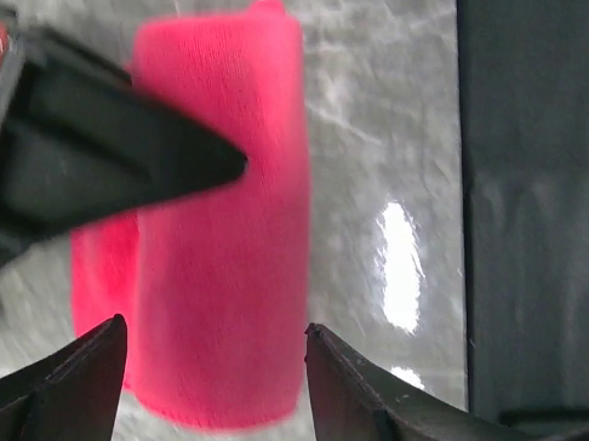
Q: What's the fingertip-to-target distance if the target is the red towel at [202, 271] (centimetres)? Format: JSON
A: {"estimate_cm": 2.6}
